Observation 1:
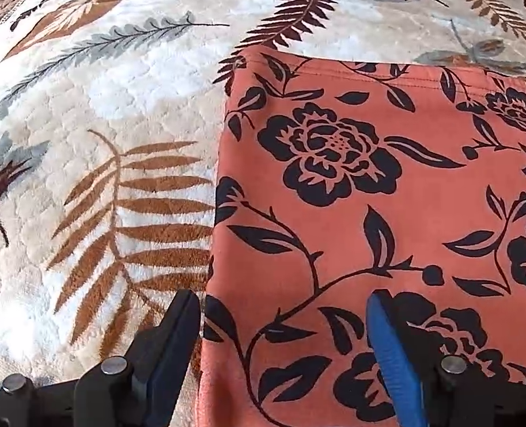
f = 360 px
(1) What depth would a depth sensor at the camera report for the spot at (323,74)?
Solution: 0.228 m
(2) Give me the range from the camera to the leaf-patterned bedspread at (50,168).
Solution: 0.217 m
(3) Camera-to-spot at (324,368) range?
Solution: 0.131 m
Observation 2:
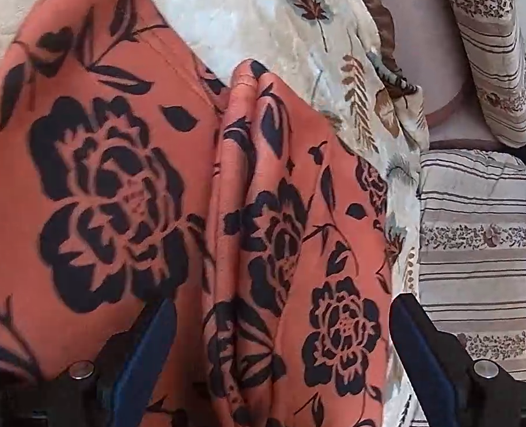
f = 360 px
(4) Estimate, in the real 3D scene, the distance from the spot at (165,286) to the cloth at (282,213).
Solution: 0.061 m
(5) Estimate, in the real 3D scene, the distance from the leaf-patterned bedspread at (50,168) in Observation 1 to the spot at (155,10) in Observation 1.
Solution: 0.225 m
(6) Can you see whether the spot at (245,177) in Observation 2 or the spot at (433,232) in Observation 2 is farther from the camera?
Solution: the spot at (433,232) in Observation 2
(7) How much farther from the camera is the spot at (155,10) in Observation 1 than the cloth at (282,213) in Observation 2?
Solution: 0.174 m
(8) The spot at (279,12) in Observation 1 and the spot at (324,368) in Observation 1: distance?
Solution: 0.333 m
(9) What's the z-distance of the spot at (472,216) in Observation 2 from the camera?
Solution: 0.741 m
